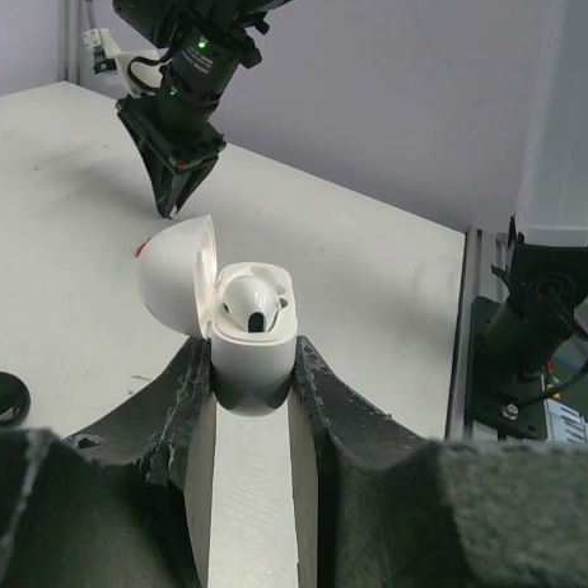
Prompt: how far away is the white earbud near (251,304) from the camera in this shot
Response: 0.113m.

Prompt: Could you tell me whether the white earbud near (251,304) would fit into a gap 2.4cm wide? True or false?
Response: True.

